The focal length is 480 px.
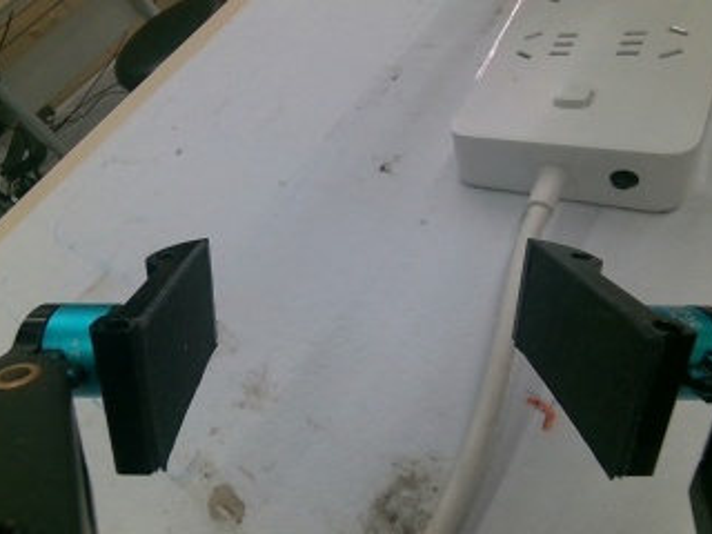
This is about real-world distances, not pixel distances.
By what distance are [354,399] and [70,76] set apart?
195.1cm

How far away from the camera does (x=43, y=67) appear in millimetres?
1602

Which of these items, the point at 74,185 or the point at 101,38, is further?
the point at 101,38

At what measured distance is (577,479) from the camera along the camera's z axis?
0.143 m

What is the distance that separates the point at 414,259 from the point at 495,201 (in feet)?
0.141

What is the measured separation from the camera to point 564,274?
0.309 ft

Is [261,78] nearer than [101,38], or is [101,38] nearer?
[261,78]

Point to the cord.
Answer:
[495, 368]

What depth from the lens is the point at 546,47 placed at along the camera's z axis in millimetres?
213

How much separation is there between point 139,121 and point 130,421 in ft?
1.140

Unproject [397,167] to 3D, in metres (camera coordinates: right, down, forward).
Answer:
(0.020, -0.049, 0.242)

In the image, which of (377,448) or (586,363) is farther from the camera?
(377,448)

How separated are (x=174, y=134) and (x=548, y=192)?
257 millimetres

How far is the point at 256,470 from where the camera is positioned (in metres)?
0.171

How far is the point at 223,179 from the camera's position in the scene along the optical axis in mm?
282

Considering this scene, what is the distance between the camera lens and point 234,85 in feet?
1.132

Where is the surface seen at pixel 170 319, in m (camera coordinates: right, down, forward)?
(-0.033, 0.009, 0.083)

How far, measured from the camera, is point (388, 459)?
16.1 centimetres
